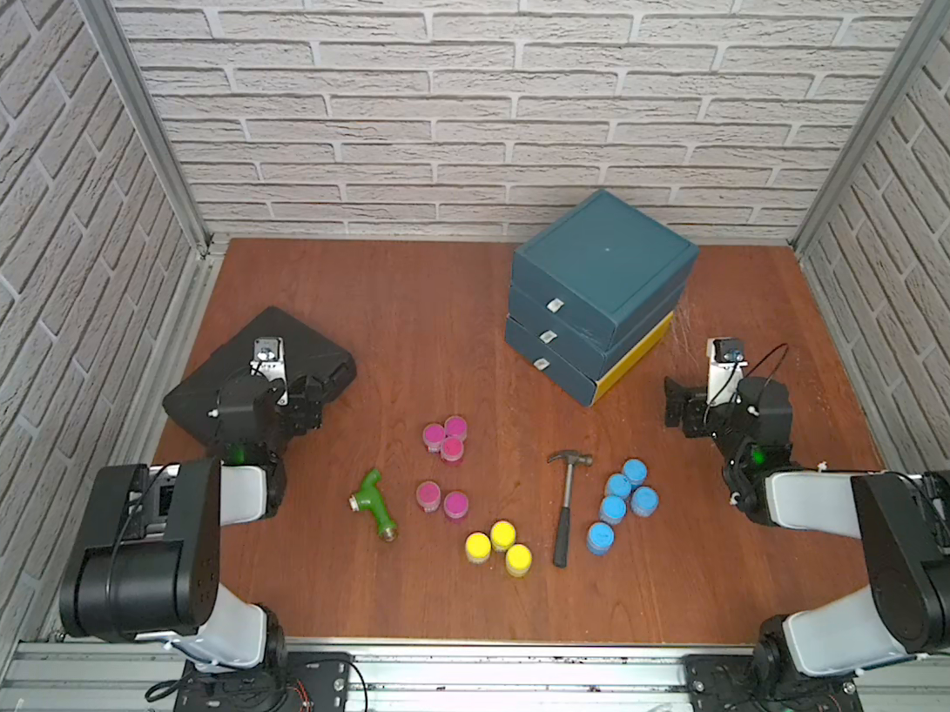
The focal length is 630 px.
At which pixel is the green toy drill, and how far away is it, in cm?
(368, 498), 88.8 cm
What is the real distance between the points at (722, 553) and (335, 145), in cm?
88.6
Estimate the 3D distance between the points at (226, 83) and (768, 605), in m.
1.095
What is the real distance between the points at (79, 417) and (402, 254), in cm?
59.1
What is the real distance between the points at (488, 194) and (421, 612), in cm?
72.0
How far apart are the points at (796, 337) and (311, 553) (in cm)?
86.4
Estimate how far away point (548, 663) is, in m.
0.790
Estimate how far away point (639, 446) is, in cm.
96.4
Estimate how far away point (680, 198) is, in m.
1.196
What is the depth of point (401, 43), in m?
0.959
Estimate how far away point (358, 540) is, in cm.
87.0
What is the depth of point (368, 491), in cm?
90.5
